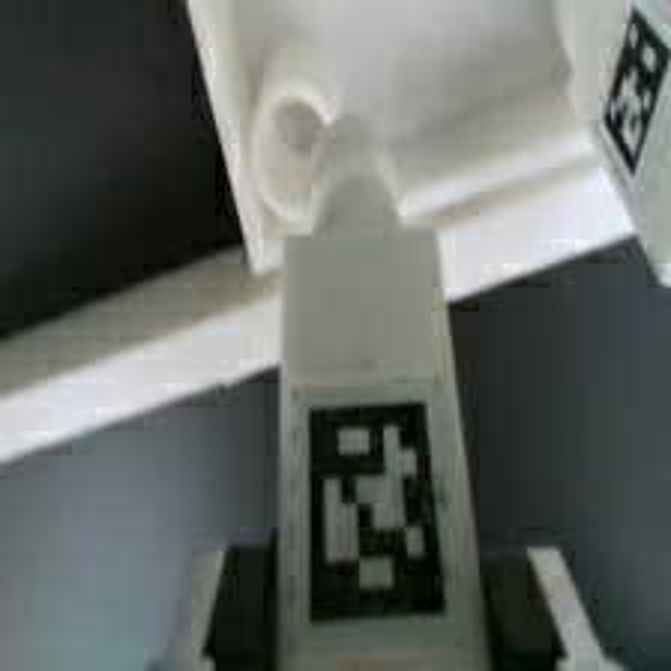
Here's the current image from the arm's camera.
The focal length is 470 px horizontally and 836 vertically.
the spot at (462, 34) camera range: 18.5 cm
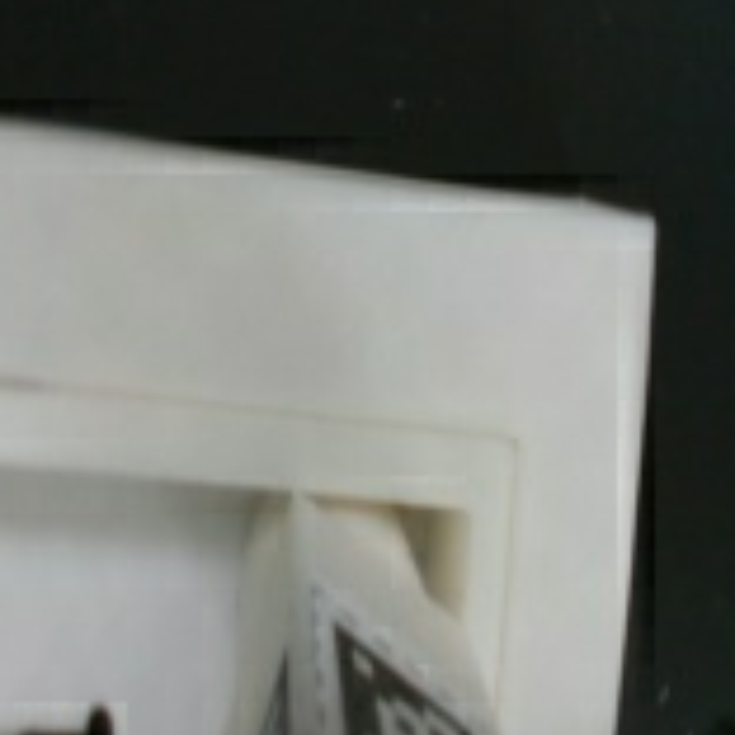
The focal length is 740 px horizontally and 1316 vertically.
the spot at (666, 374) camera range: 15.1 cm
